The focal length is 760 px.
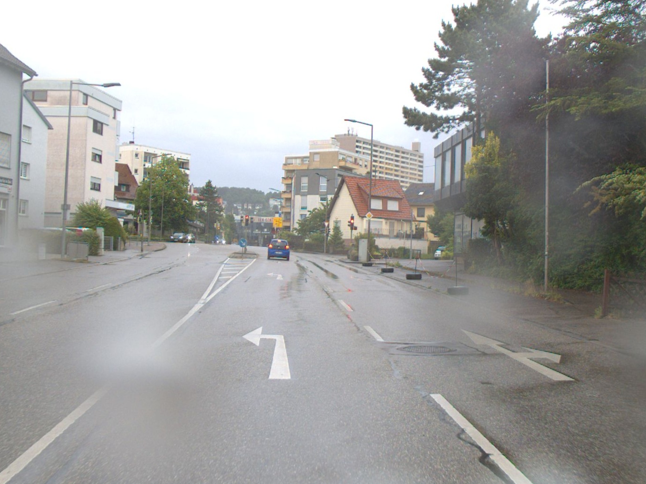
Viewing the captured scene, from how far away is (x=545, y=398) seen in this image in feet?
24.3

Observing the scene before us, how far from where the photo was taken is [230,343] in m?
11.0

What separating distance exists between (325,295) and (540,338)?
9026 millimetres

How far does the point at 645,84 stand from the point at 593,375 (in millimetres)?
14421

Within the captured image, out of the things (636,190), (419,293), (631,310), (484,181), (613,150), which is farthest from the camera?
(484,181)

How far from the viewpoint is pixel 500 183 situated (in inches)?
1137

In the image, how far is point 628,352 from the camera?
398 inches

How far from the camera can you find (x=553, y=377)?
852 centimetres

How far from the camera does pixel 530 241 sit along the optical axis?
3016 centimetres

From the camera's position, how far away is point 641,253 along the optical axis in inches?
765

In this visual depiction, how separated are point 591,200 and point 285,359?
12.8 m

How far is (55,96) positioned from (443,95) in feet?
178

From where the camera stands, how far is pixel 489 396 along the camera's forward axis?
24.6 feet

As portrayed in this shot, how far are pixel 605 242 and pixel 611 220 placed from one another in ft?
1.90

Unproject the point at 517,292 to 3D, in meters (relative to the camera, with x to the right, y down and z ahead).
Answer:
(5.69, 1.42, 22.28)

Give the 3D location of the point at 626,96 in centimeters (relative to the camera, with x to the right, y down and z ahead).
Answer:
(748, -341, 1871)

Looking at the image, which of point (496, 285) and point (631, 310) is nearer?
point (631, 310)

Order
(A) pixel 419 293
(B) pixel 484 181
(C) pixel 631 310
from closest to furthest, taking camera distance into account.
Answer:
1. (C) pixel 631 310
2. (A) pixel 419 293
3. (B) pixel 484 181

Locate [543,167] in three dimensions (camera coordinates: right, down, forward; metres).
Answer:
(6.58, -2.12, 22.63)

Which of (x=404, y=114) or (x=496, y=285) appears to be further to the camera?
(x=404, y=114)

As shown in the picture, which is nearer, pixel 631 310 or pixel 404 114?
pixel 631 310

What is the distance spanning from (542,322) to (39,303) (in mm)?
10238

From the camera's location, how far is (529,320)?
14.5m
